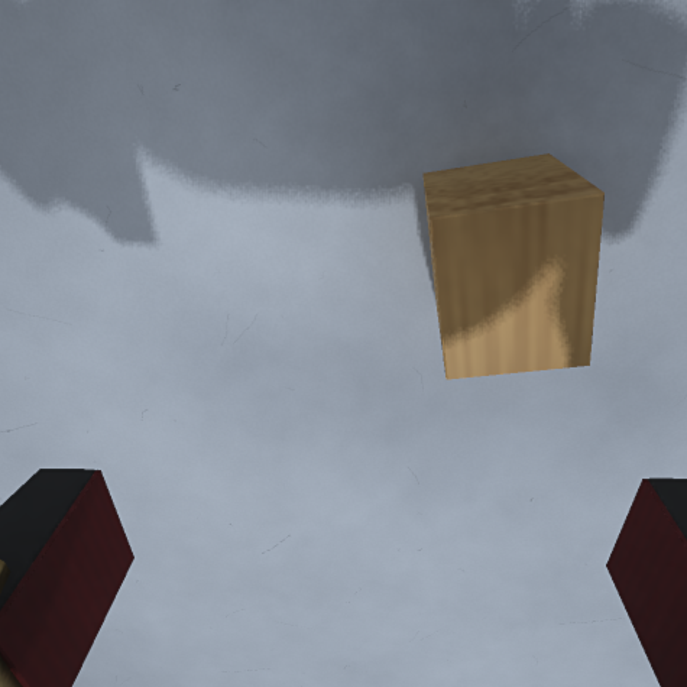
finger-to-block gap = 53 mm
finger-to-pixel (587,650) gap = 202 mm
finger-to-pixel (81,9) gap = 121 mm
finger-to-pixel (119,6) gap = 117 mm
